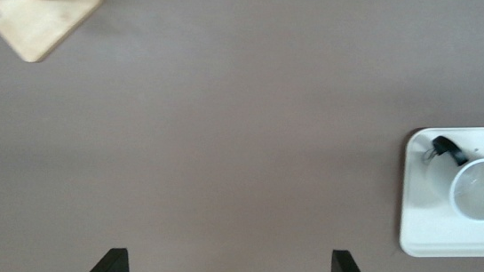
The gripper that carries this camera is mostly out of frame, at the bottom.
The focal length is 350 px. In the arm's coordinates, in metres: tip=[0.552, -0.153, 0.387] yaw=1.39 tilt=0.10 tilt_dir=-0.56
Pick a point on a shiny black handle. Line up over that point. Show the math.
Shiny black handle: at (442, 145)
Where the gripper would land: (254, 132)
Gap right in the picture ≈ 0.271 m
Gap up in the picture ≈ -0.015 m
Picture right, in the arm's axes = (cos(yaw), sin(yaw)) = (cos(1.39), sin(1.39)) = (0.180, 0.984)
Picture up, in the arm's axes = (-sin(yaw), cos(yaw)) = (-0.984, 0.180)
Move = gap right × picture right + gap up × picture up = 0.271 × (0.180, 0.984) + (-0.015) × (-0.984, 0.180) = (0.064, 0.264) m
Target = tip + move = (0.552, -0.153) + (0.064, 0.264) = (0.616, 0.111) m
Distance to move = √(0.064² + 0.264²) = 0.272 m
Already lined up (within 0.02 m)? 0.272 ≥ 0.02, so no
